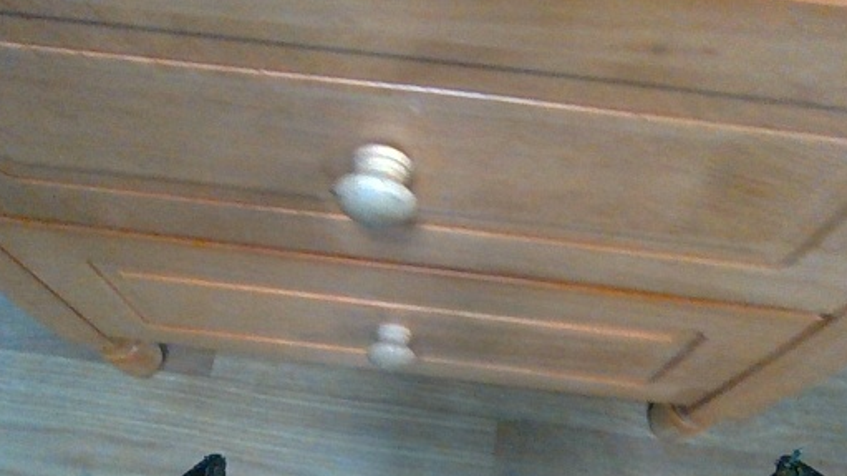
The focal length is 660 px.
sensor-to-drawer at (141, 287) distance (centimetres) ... 33.2
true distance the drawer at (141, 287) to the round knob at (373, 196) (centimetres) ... 18.8
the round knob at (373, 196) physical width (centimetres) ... 2.2
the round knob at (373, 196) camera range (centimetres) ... 19.7
